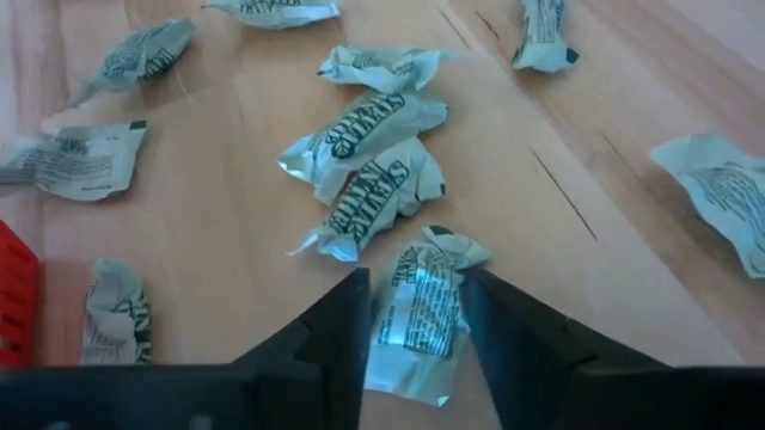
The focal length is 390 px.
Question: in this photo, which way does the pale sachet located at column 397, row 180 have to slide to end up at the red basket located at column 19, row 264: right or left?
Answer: left

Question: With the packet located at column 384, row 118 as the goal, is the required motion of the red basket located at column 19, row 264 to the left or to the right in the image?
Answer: right

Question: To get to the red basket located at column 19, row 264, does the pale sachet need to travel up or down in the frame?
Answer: down

